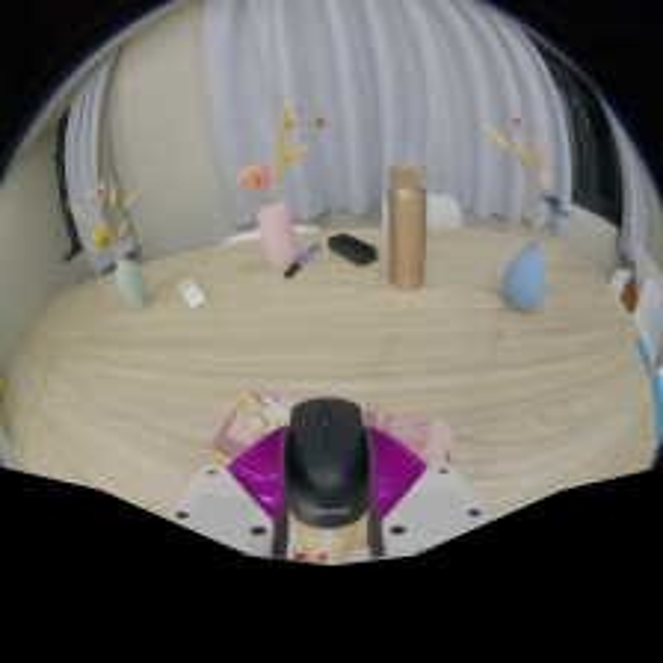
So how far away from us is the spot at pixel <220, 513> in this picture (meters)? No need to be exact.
0.06 meters
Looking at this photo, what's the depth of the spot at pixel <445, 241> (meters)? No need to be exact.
0.60 meters
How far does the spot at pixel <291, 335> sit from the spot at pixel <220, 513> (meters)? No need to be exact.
0.33 meters
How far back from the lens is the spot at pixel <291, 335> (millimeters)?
387 millimeters
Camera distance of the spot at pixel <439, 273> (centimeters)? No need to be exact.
48 centimeters
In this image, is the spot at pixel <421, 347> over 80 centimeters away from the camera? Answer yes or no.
No
